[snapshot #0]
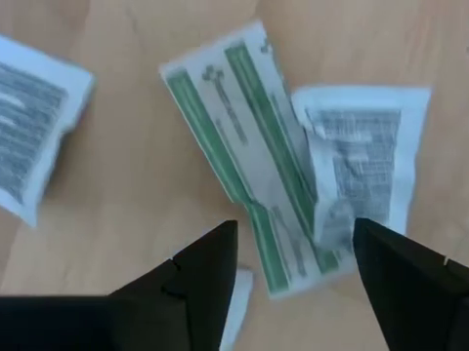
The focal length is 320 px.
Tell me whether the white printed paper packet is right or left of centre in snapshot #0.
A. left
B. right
A
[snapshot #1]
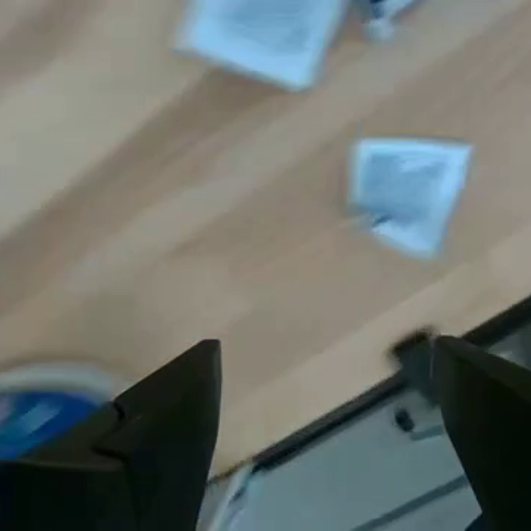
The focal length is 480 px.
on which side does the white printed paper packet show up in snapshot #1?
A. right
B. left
A
